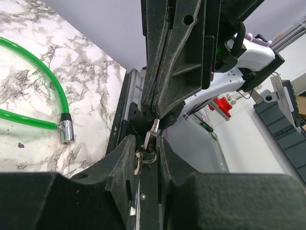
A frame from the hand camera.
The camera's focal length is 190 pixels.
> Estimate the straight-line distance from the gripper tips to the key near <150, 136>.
1.6 cm in a straight line.
